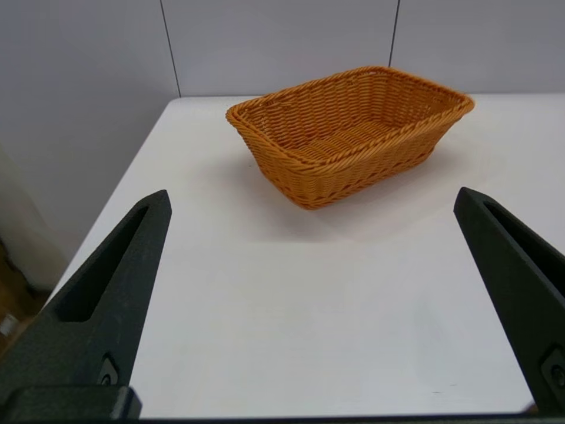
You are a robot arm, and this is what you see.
**Say whether the surface at (x=37, y=213) sits closer to the lens than the orange basket at (x=349, y=133) does.**
No

**What's nearer the camera in this picture, the surface at (x=172, y=354) or the surface at (x=129, y=85)?**
The surface at (x=172, y=354)

**Estimate depth: the surface at (x=379, y=336). Roughly is fine.**
33 cm

**Is the surface at (x=206, y=396) nearer than 20 cm to the camera or not?**
No

**The surface at (x=497, y=321) — depth? Roughly is fine.**
34 cm

**How far is the orange basket at (x=349, y=133) located from the surface at (x=497, y=321)? Roughly is fine.**
36 cm

